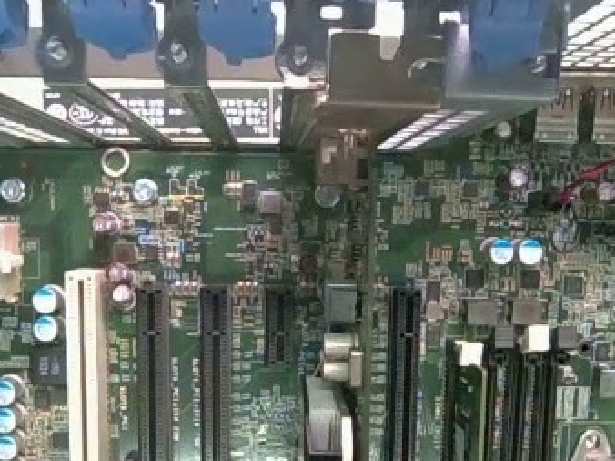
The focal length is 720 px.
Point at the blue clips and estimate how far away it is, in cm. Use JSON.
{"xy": [110, 13], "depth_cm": 10.7}
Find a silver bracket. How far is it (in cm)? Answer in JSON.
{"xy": [355, 71], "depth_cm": 12.2}
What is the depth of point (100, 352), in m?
0.226
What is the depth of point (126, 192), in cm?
22.8
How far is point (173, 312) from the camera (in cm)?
23.4
